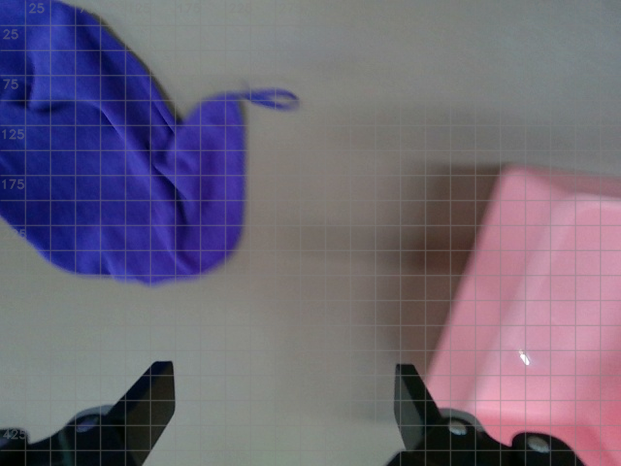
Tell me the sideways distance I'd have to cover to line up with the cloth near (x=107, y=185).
Left 6.6 inches.

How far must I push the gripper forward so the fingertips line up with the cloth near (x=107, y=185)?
6.9 inches.

